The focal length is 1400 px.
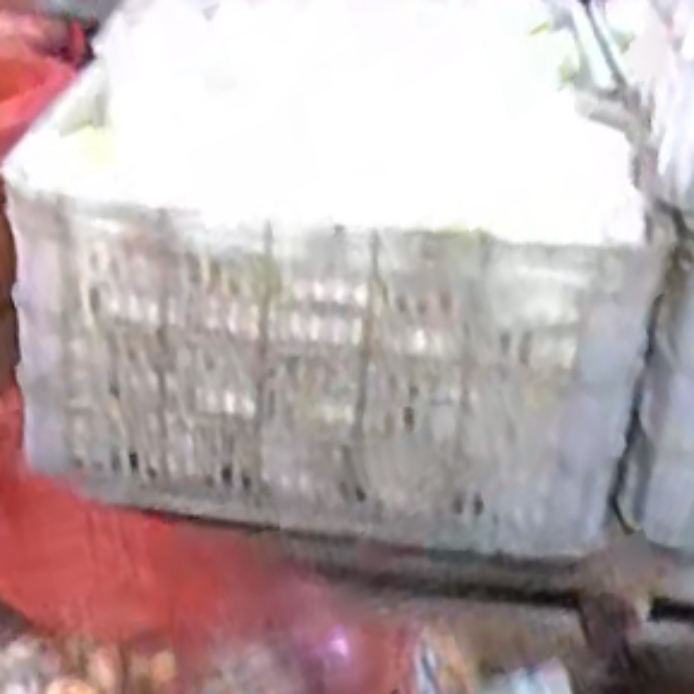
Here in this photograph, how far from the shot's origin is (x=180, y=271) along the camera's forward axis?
3.571ft

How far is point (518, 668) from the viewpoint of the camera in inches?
48.30

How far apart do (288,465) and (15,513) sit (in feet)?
0.81

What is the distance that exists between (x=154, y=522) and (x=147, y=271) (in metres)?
0.23

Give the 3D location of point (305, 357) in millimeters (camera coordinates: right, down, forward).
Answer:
(-33, 9, 1118)

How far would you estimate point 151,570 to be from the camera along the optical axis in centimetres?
119.2

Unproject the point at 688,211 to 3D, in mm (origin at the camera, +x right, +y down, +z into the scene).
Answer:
(260, -103, 1101)

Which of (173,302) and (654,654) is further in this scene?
(654,654)

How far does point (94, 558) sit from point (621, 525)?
45.3 centimetres

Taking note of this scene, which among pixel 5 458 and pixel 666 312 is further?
pixel 5 458

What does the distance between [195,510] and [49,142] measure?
336mm

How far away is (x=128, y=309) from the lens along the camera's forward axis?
1127 millimetres

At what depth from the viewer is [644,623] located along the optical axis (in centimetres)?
122.8

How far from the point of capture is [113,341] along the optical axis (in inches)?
45.44

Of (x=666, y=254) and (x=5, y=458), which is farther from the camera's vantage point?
(x=5, y=458)

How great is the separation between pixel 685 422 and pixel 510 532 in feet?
0.56

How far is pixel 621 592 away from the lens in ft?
4.04

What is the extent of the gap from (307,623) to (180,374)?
9.35 inches

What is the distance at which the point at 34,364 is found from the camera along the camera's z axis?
114.6cm

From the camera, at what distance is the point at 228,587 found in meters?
1.19

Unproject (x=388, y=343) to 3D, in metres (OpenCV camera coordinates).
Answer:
(0.033, -0.003, 1.119)
